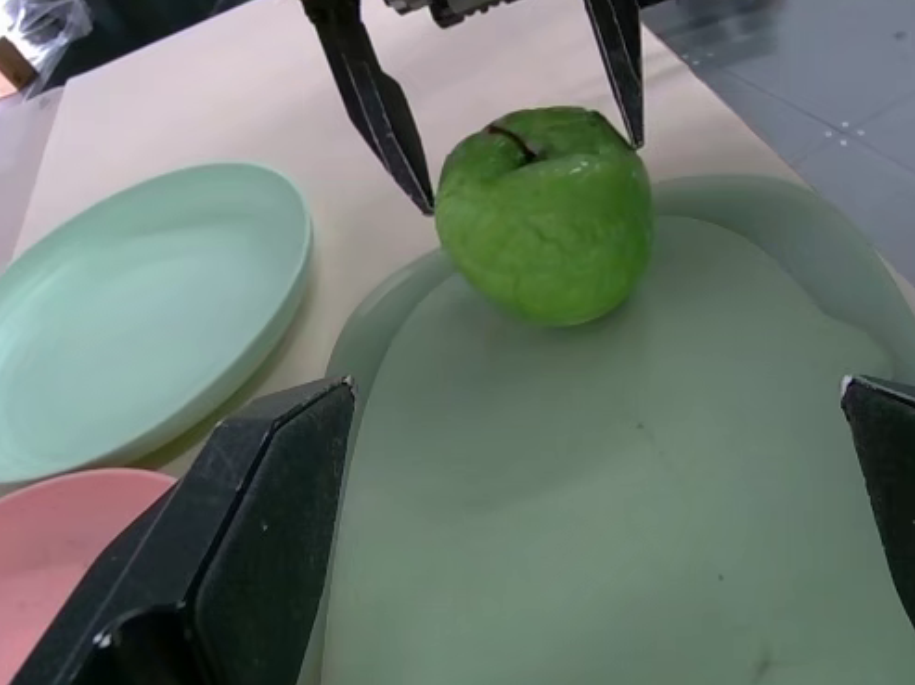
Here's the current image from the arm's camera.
1. i wonder if the apple is wider than 3 cm
Return a boolean.
true
